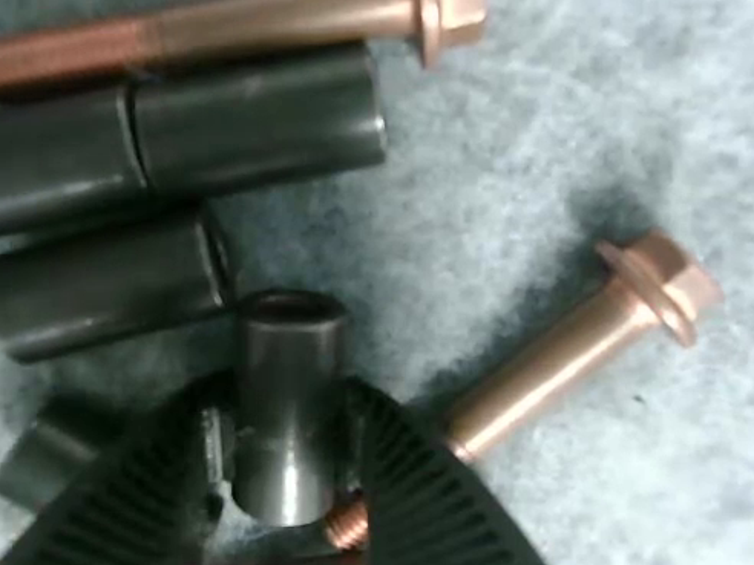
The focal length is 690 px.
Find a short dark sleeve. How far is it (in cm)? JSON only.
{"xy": [288, 389], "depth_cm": 9.9}
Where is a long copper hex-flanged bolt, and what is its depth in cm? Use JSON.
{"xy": [232, 23], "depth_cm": 9.4}
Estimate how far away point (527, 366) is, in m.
0.107
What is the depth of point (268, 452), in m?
0.101
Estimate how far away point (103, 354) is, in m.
0.115
